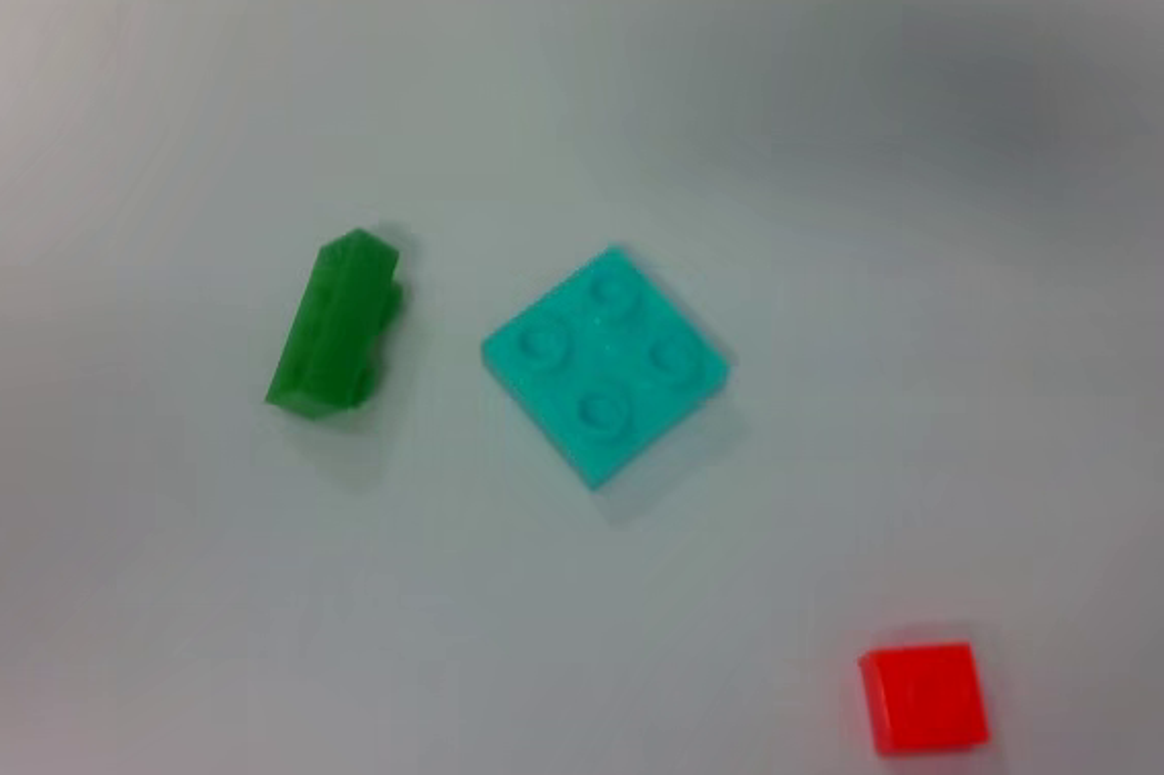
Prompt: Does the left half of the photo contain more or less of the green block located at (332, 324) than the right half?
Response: more

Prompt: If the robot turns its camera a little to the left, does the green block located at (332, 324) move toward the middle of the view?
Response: yes

